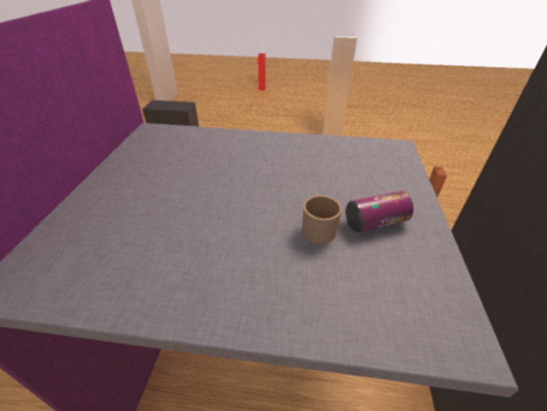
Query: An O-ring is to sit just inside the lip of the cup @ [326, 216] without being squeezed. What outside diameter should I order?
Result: roughly 7cm
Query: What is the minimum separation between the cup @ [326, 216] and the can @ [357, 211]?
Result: roughly 3cm
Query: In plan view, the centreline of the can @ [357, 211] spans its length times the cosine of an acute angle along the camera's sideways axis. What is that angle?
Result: roughly 17 degrees
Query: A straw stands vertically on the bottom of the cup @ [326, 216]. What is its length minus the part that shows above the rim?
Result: roughly 6cm
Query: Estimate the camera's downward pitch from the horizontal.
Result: roughly 40 degrees
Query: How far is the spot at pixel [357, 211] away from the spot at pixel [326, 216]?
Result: roughly 7cm
